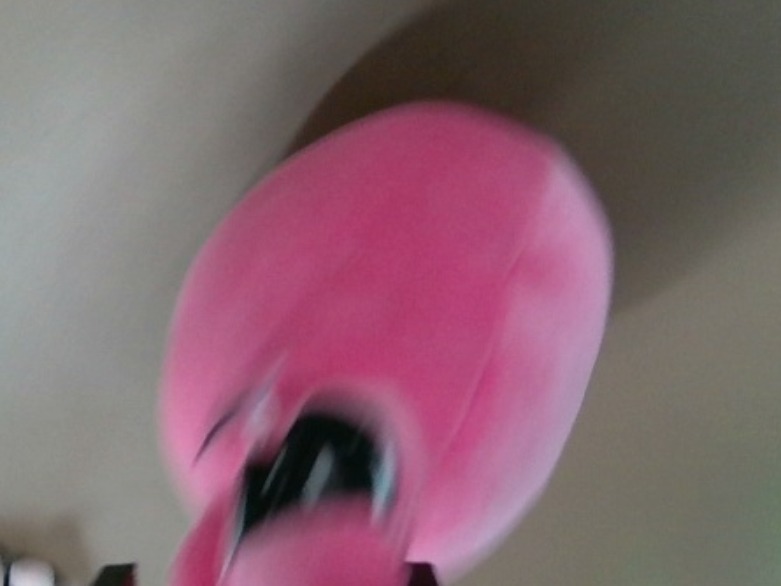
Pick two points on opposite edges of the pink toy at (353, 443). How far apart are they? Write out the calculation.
Real size ≈ 13.2 cm
Endpoints: (163, 380), (531, 503)
Size in pixels = √((531 - 163)² + (503 - 380)²) = 388 px
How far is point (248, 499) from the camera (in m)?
0.165
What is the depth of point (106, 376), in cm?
40.2
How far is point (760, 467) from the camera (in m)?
0.360
